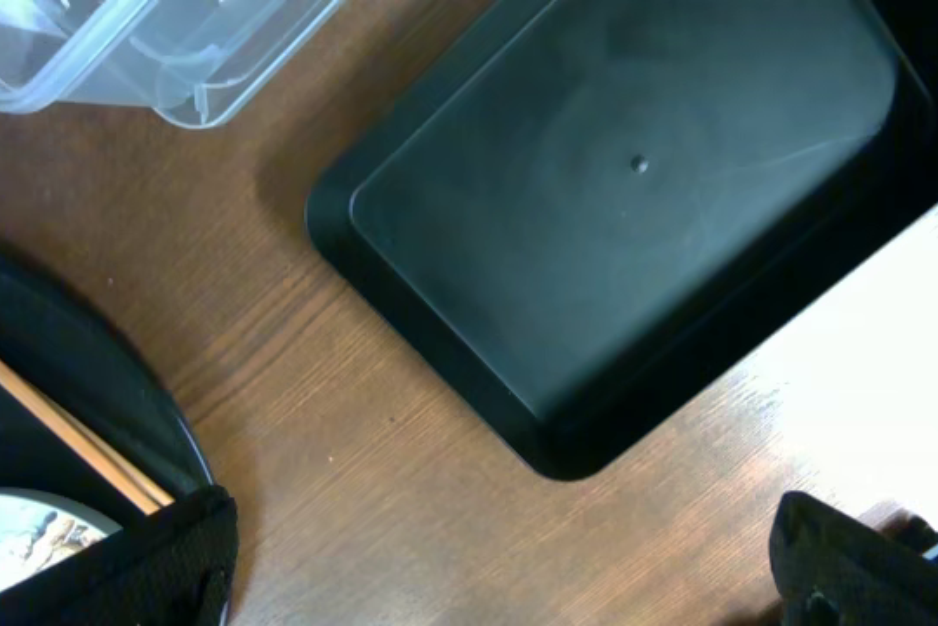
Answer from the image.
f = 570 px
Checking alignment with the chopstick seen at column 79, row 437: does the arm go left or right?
Left for the chopstick seen at column 79, row 437.

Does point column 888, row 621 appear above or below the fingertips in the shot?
Point column 888, row 621 appears below the fingertips in the shot.

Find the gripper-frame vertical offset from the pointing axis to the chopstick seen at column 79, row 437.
The up/down offset of the chopstick seen at column 79, row 437 from the tool axis, in the gripper frame, is 11.0 centimetres down.

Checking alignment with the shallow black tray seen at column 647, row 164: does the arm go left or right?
Right for the shallow black tray seen at column 647, row 164.

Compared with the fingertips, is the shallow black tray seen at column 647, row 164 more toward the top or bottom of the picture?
The shallow black tray seen at column 647, row 164 is nearer the top of the picture than the fingertips.

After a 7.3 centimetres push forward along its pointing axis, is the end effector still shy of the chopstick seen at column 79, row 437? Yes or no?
Yes

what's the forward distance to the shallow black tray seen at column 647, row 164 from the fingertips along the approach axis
20.6 centimetres or so.

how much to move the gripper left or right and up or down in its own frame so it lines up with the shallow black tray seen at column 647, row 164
It's 6.9 centimetres to the right and 2.3 centimetres up.

